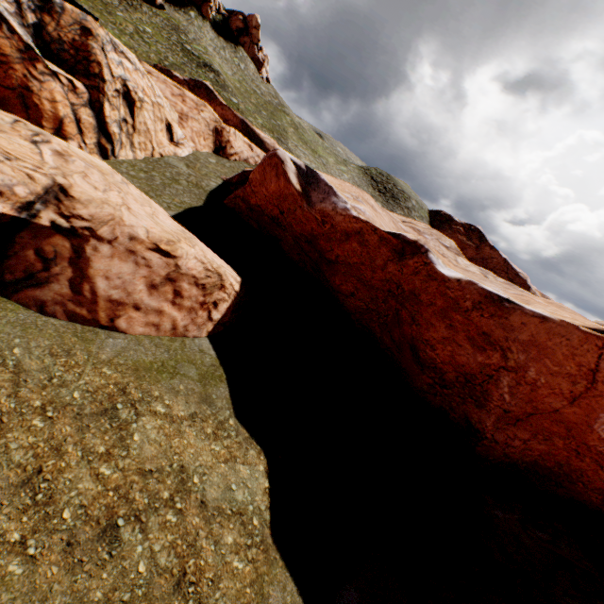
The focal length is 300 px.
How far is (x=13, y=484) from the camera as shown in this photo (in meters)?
6.90

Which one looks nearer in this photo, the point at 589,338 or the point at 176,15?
the point at 589,338

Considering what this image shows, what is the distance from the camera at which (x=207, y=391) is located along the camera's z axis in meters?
11.1

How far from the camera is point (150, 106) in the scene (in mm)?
21031

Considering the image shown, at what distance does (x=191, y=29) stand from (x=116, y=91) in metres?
46.4

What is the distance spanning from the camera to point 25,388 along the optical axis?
27.2 ft

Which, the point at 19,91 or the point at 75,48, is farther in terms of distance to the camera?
the point at 75,48

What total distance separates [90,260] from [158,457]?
278 inches

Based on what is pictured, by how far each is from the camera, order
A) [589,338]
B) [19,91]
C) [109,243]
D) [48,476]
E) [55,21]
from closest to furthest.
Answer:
[48,476] < [109,243] < [589,338] < [19,91] < [55,21]

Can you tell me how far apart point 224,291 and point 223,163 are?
63.7ft

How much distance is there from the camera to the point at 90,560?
670 centimetres

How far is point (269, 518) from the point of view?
912 centimetres

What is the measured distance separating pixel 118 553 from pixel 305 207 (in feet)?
54.0

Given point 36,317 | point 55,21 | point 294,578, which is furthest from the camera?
point 55,21

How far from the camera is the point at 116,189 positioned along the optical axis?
1285cm

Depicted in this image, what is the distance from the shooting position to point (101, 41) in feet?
58.5

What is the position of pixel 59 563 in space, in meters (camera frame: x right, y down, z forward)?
(-5.16, 5.58, 6.43)

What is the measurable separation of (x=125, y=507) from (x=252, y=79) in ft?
228

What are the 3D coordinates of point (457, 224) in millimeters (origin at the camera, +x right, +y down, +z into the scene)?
(29494, -14792, 57375)

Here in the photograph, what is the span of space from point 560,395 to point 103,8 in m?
59.6

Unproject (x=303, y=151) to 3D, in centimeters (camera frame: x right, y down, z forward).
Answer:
(21, -2266, 4547)

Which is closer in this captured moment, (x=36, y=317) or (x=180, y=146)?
(x=36, y=317)

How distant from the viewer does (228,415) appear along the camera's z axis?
1081cm
